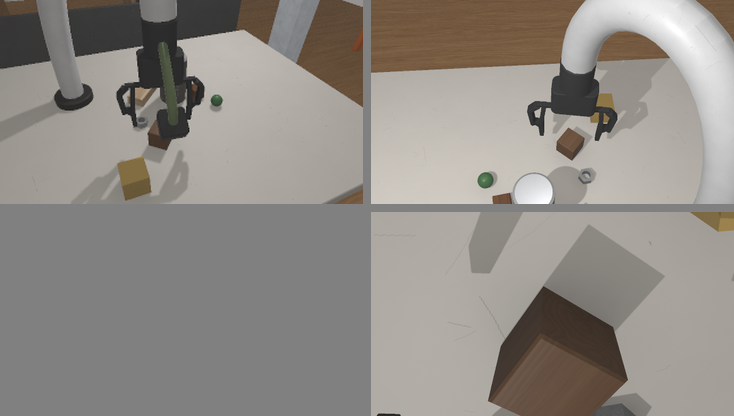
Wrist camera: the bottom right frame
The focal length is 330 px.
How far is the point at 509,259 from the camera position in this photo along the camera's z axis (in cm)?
14.3

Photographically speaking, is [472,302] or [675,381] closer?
[472,302]

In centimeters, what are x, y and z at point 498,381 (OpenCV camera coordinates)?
(-2.2, 2.7, 13.3)

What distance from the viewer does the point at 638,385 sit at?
179 mm

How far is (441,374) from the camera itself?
0.578 ft

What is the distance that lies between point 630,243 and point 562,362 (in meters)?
0.059

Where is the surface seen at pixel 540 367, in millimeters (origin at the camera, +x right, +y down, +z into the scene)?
(-5, 20, 122)

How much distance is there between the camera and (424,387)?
7.13 inches

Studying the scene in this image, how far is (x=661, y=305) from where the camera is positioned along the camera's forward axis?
0.505 ft

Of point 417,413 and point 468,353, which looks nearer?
point 468,353

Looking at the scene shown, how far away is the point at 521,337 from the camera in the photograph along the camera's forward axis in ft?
0.447

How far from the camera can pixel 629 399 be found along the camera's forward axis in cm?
18.5

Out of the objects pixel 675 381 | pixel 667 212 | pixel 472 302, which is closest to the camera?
pixel 667 212

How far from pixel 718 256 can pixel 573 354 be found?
0.257 ft

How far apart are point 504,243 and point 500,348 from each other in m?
0.052

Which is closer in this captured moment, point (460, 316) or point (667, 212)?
point (667, 212)

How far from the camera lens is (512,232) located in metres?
0.137

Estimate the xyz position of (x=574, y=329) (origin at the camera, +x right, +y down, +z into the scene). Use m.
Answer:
(0.009, 0.006, 0.133)

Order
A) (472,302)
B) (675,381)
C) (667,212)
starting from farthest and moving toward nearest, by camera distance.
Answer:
(675,381) → (472,302) → (667,212)

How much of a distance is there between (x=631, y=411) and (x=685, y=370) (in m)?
0.039

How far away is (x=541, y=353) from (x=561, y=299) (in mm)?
37

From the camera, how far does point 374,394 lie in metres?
0.184
